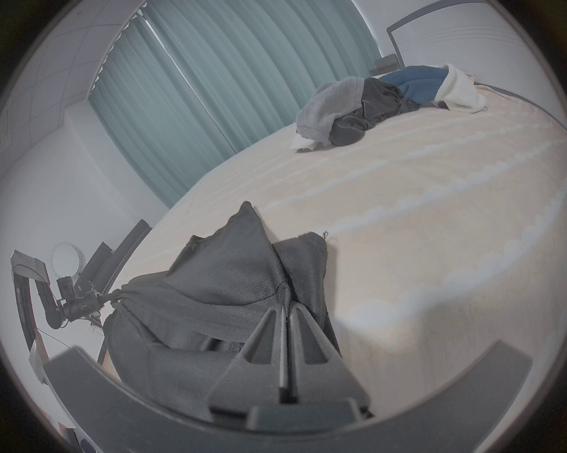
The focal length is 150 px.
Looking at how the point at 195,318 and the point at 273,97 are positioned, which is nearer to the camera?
the point at 195,318

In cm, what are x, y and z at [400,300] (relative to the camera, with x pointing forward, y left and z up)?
(6.8, -6.6, -4.2)

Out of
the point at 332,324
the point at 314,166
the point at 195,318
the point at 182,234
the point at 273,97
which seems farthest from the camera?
the point at 273,97

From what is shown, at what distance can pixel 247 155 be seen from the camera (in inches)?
29.53

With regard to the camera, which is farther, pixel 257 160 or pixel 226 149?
pixel 226 149

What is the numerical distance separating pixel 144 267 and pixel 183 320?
39.7cm

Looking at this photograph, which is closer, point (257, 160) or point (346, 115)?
point (346, 115)

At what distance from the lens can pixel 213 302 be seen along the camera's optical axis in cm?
12.6

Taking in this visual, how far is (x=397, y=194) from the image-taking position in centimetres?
12.0

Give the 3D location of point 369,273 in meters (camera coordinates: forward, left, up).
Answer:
(0.090, -0.057, -0.031)

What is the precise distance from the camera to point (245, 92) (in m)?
1.088

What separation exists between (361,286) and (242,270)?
93 mm

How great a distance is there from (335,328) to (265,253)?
78mm

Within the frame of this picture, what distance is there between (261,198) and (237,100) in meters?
1.487

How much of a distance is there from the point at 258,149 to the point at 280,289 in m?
0.798

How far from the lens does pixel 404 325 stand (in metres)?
0.058

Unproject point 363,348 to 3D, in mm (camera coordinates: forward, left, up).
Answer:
(61, -43, -65)

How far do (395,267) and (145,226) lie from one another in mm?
2681

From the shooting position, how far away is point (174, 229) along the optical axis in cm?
43.5

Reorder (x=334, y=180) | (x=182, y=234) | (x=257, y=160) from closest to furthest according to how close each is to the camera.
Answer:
(x=334, y=180) < (x=182, y=234) < (x=257, y=160)

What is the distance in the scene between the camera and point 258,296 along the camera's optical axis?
0.108 metres

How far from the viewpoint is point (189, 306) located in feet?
0.438

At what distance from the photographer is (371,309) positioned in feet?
0.244
